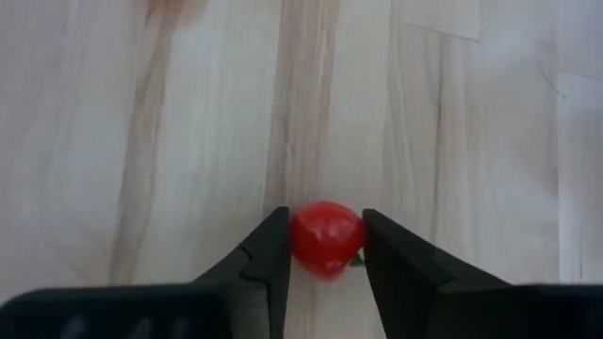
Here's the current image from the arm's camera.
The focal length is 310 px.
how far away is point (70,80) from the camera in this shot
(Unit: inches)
roughly 3.7 in
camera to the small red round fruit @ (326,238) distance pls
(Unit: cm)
roughly 9.4 cm
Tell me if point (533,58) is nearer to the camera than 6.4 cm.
no
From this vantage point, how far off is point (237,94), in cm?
roughly 10.6 cm
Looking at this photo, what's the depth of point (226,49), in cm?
roughly 10.7 cm
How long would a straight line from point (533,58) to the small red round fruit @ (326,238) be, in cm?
roughly 13.3 cm
